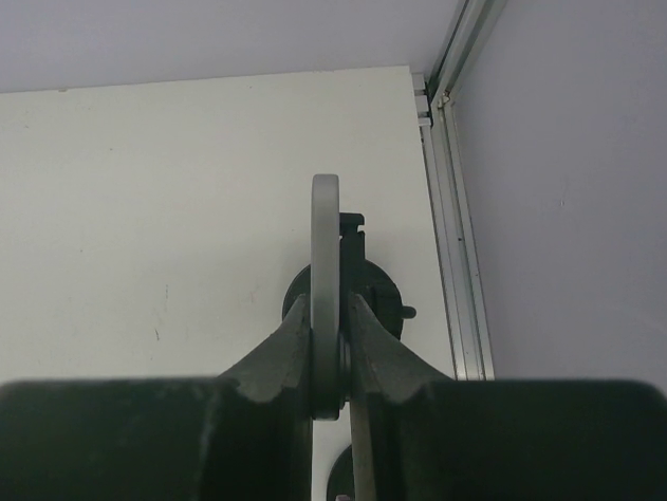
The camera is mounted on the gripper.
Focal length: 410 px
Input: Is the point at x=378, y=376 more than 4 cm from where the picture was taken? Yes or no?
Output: yes
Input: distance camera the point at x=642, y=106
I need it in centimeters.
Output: Roughly 22.8 cm from the viewpoint.
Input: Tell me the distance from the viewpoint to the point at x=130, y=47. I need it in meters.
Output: About 0.427 m from the camera.
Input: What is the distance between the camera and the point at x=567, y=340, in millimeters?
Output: Approximately 312 mm.
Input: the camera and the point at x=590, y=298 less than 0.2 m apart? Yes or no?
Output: no
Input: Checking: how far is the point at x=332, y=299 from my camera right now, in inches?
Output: I'd estimate 4.6 in.
